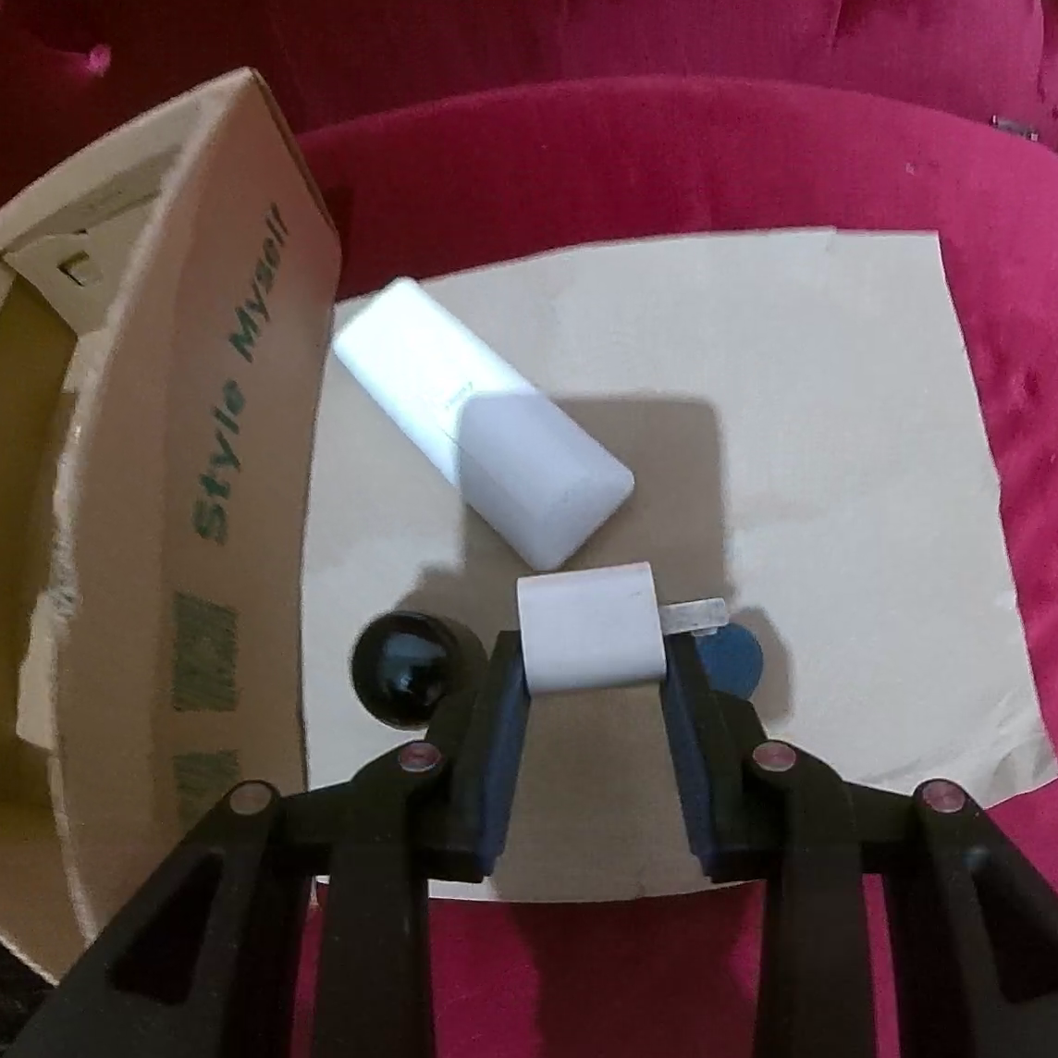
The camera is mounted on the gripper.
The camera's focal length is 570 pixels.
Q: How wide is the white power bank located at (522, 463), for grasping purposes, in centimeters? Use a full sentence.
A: The white power bank located at (522, 463) is roughly 4.4 centimetres across.
